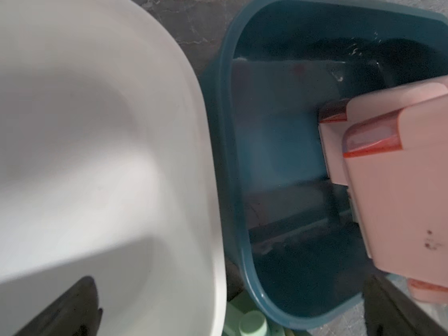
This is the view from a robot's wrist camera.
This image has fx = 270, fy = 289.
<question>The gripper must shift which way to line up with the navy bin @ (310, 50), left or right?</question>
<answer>right</answer>
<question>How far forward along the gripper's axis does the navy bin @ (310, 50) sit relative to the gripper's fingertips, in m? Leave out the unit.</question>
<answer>0.158</answer>
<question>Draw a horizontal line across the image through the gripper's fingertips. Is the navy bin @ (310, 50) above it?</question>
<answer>yes</answer>
